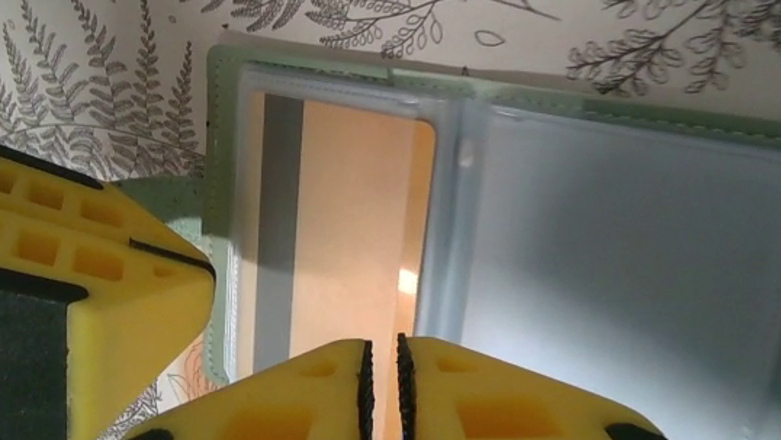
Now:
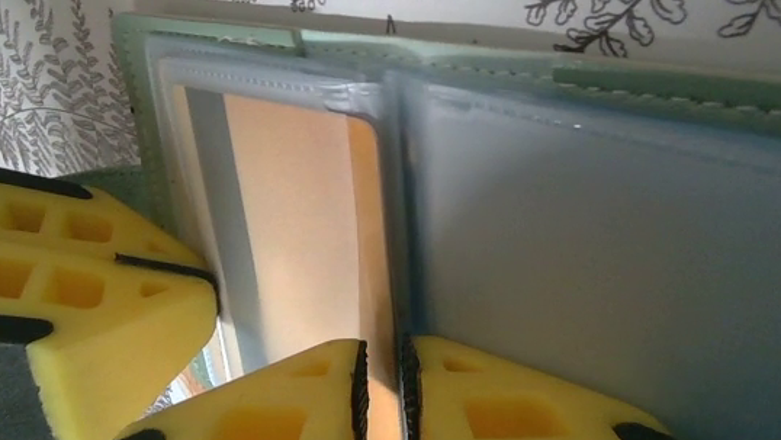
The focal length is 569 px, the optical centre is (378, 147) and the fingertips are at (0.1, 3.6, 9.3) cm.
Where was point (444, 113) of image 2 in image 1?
[501, 122]
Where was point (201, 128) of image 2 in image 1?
[272, 142]
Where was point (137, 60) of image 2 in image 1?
[225, 83]
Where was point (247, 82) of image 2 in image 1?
[332, 96]
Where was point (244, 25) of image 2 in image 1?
[340, 62]
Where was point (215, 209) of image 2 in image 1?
[267, 209]
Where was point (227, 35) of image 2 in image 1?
[324, 67]
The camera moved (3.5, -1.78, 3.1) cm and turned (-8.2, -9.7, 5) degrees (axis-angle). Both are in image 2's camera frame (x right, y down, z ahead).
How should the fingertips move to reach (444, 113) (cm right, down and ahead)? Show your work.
Same point in image 1: (501, 122)
Lens distortion: small
With the camera's turn undone = (501, 122) rotated by (8.2, 9.7, -5) degrees = (604, 20)
Parallax in x = 604 - 444 = 160 px
Pixels from centre = 604 - 378 = 226 px
Depth = (focal length * move right - pixels from centre * move ahead) / parallax = (569 * 3.5 - 226 * 3.1) / 160 = (1991.5 - 700.6) / 160 = 1290.9 / 160 = 8.1 cm
Right of the camera = (x - centre x) * depth / focal length = (444 - 378) * 8.1 / 569 = 0.9 cm
Down from the camera = (y - centre y) * depth / focal length = (113 - 147) * 8.1 / 569 = -0.5 cm
From the fingertips = (right, down, depth) - fingertips = (0.9, -0.5, 8.1) - (0.1, 3.6, 9.3) = (0.8, -4.1, -1.2) cm
Between the fingers? no
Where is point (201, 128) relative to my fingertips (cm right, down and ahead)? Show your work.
Same point in image 1: (272, 142)
Lens distortion: small
With the camera's turn undone = (272, 142) rotated by (8.2, 9.7, -5) degrees = (365, 66)
Parallax in x = 365 - 201 = 164 px
Pixels from centre = 365 - 378 = -13 px
Depth = (focal length * move right - pixels from centre * move ahead) / parallax = (569 * 3.5 - (-13) * 3.1) / 164 = (1991.5 - (-40.3)) / 164 = 2031.8 / 164 = 12.4 cm
Right of the camera = (x - centre x) * depth / focal length = (201 - 378) * 12.4 / 569 = -3.9 cm
Down from the camera = (y - centre y) * depth / focal length = (128 - 147) * 12.4 / 569 = -0.4 cm
From the fingertips = (right, down, depth) - fingertips = (-3.9, -0.4, 12.4) - (0.1, 3.6, 9.3) = (-4.0, -4.0, 3.1) cm
Between the fingers? no
